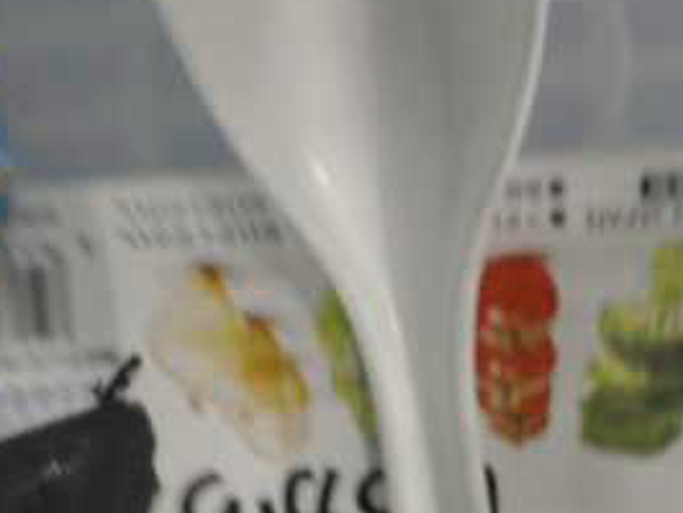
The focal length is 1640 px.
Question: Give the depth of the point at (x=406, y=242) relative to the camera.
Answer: Approximately 0.183 metres

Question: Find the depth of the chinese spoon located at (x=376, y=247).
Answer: Approximately 0.183 metres

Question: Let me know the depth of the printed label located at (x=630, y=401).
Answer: Approximately 0.186 metres

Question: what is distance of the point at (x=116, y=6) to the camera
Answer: Approximately 0.187 metres

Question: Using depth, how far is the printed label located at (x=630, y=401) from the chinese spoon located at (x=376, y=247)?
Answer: Approximately 0.034 metres

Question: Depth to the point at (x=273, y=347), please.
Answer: Approximately 0.188 metres

